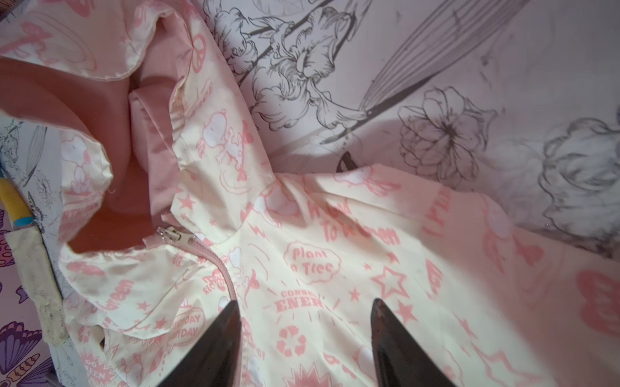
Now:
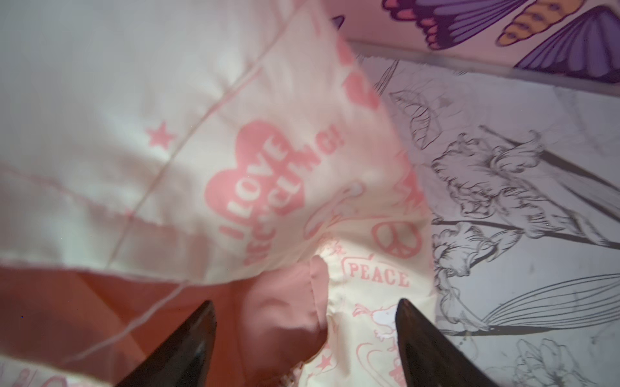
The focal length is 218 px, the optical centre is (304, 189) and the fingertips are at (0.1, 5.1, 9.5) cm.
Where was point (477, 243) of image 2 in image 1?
[333, 26]
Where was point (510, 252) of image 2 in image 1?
[369, 13]
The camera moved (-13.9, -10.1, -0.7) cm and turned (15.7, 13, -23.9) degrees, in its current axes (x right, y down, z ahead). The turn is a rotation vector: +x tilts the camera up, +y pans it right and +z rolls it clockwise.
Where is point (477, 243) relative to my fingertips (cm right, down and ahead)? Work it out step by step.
Match in image 1: (333, 26)
Lens distortion: small
With the camera's turn undone = (333, 26) rotated by (-15.7, -13, 23.9) degrees = (326, 118)
Parallax in x = 326 - 477 = -151 px
Pixels from centre = 326 - 304 = 22 px
Depth = (focal length * move right - pixels from centre * move ahead) / parallax = (218 * (-13.9) - 22 * (-0.7)) / (-151) = (-3030.2 - (-15.4)) / (-151) = -3014.8 / (-151) = 20.0 cm
Right of the camera ~ 15.9 cm
Down from the camera ~ 4.5 cm
Offset = (right, down, depth) - fingertips = (15.9, 4.5, 20.0) - (0.1, 5.1, 9.5) = (15.8, -0.6, 10.5) cm
Between the fingers? no
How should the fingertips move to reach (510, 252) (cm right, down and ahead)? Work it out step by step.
Match in image 1: (369, 13)
Lens distortion: small
With the camera's turn undone = (369, 13) rotated by (-15.7, -13, 23.9) degrees = (355, 124)
Parallax in x = 355 - 510 = -155 px
Pixels from centre = 355 - 304 = 51 px
Depth = (focal length * move right - pixels from centre * move ahead) / parallax = (218 * (-13.9) - 51 * (-0.7)) / (-155) = (-3030.2 - (-35.7)) / (-155) = -2994.5 / (-155) = 19.3 cm
Right of the camera ~ 18.2 cm
Down from the camera ~ 5.2 cm
Offset = (right, down, depth) - fingertips = (18.2, 5.2, 19.3) - (0.1, 5.1, 9.5) = (18.1, 0.1, 9.8) cm
Between the fingers? no
